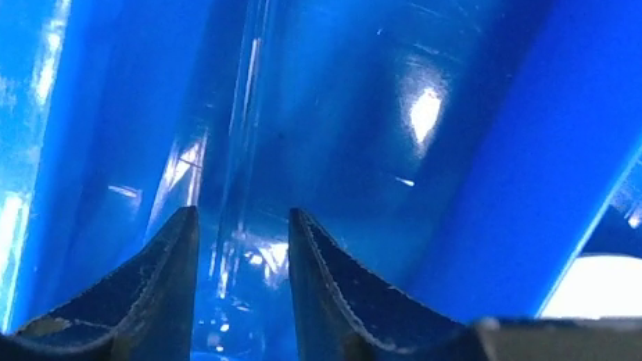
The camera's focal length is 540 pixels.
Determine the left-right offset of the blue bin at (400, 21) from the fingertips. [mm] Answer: 41 millimetres to the right, roughly.
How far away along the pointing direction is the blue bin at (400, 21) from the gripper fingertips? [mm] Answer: Roughly 30 millimetres ahead of the tips.
